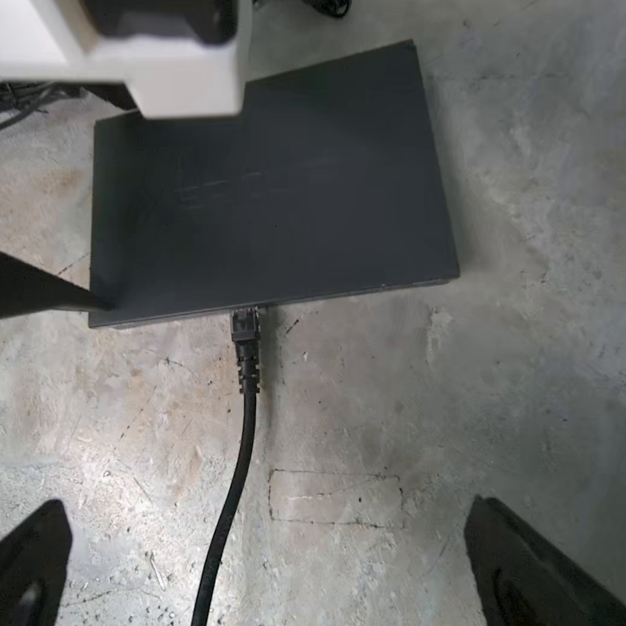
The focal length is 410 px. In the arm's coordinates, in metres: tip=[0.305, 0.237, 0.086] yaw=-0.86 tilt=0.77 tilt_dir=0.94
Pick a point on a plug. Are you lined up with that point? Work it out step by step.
Plug: at (246, 324)
Spot straight below the gripper: (306, 472)
Offset right in the picture ≈ -0.022 m
Offset up in the picture ≈ 0.057 m
Picture right, in the arm's axes = (cos(yaw), sin(yaw)) = (cos(-0.86), sin(-0.86)) = (0.652, -0.758)
Picture up, in the arm's axes = (-sin(yaw), cos(yaw)) = (0.758, 0.652)
Move = offset right * picture right + offset up * picture up = -0.022 * (0.652, -0.758) + 0.057 * (0.758, 0.652) = (0.029, 0.054) m
Goal = tip + move = (0.305, 0.237) + (0.029, 0.054) = (0.334, 0.291) m
Length of the move = sqrt(0.029^2 + 0.054^2) = 0.061 m
Lined up (within 0.02 m)? 0.061 >= 0.02, so no
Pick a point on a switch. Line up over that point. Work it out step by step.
Switch: at (286, 198)
Spot straight below the gripper: (306, 472)
Offset right in the picture ≈ -0.002 m
Offset up in the picture ≈ 0.106 m
Picture right, in the arm's axes = (cos(yaw), sin(yaw)) = (cos(-0.86), sin(-0.86)) = (0.652, -0.758)
Picture up, in the arm's axes = (-sin(yaw), cos(yaw)) = (0.758, 0.652)
Move = offset right * picture right + offset up * picture up = -0.002 * (0.652, -0.758) + 0.106 * (0.758, 0.652) = (0.079, 0.071) m
Goal = tip + move = (0.305, 0.237) + (0.079, 0.071) = (0.384, 0.308) m
Length of the move = sqrt(0.079^2 + 0.071^2) = 0.106 m
Lined up to begin with (within 0.02 m)? 0.106 >= 0.02, so no
